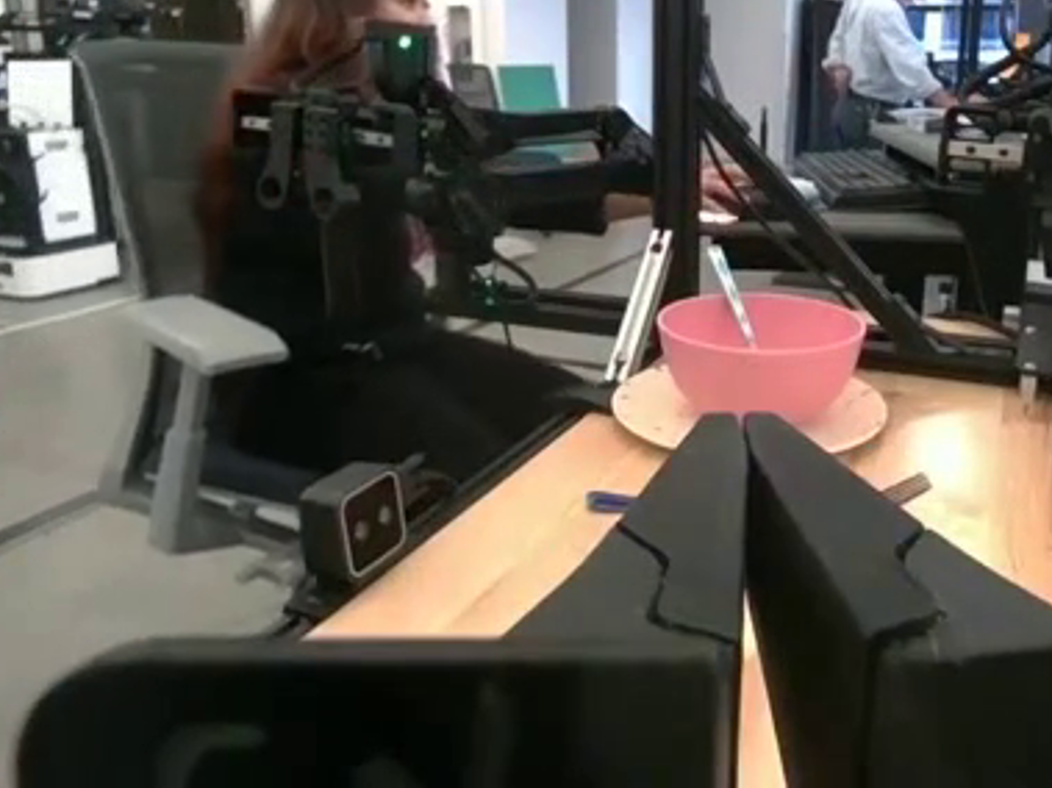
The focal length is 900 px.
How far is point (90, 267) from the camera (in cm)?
439.3
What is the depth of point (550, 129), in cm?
89.8
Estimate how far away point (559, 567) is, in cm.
47.9
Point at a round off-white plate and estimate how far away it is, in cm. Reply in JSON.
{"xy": [650, 409], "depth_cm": 66.8}
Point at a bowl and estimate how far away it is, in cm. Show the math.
Location: (786, 375)
Edge pixels: (661, 346), (852, 363)
Size in pixels = √((852 - 661)² + (363 - 346)²) = 192 px
Real size ≈ 13.4 cm
Depth = focal length · real size / size in pixels = 900 · 13.4 / 192 = 62.8 cm
